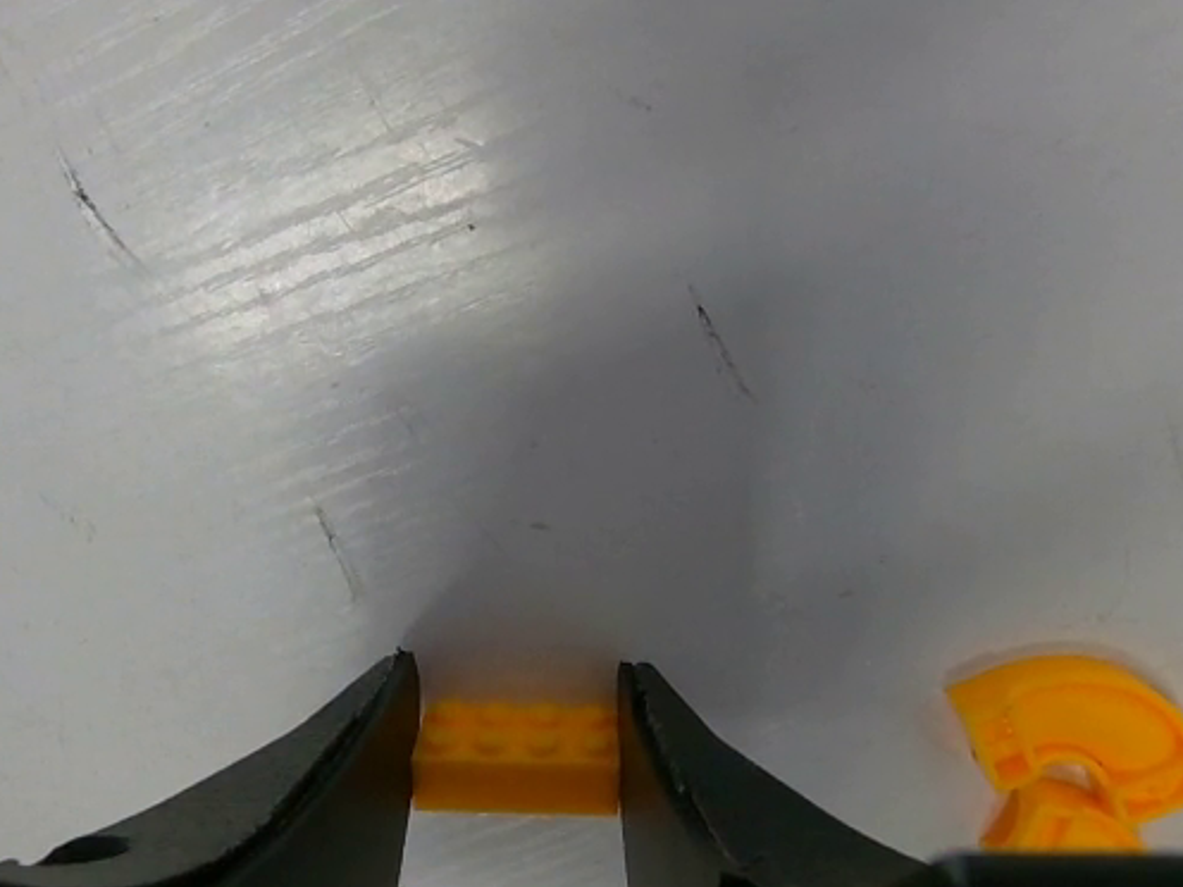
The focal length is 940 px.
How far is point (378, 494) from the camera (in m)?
0.139
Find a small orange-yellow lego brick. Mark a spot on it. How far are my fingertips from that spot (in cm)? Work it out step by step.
Where the fingertips would meet: pixel (515, 677), depth ≈ 14.9 cm
Small orange-yellow lego brick: pixel (485, 757), depth ≈ 14.3 cm
Forward = object depth - fingertip depth = 14.3 - 14.9 = -0.6 cm
Right of the fingertips ≈ -0.4 cm
Down from the fingertips ≈ 1.1 cm
Distance = √(forward² + right² + down²) = √((-0.6)² + (-0.4)² + 1.1²) = 1.3 cm
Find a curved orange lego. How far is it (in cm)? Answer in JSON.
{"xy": [1036, 714], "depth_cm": 14.3}
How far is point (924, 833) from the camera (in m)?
0.159
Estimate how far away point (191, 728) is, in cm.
15.6
